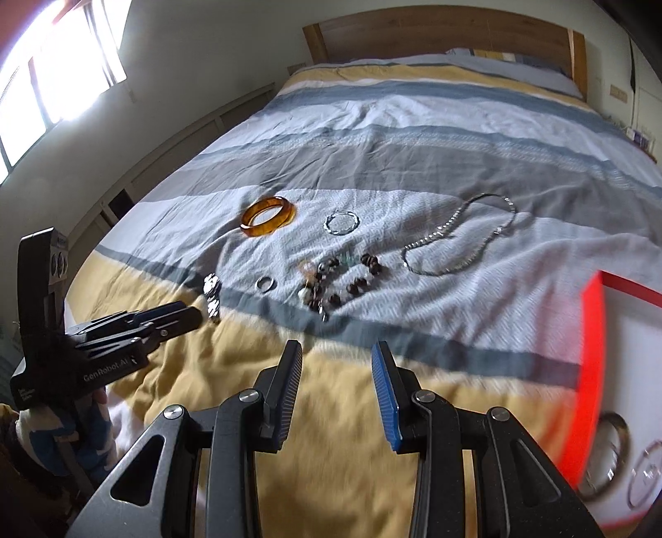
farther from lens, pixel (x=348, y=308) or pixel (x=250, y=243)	pixel (x=250, y=243)
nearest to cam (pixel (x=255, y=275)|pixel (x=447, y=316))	pixel (x=447, y=316)
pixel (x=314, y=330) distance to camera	8.2 inches
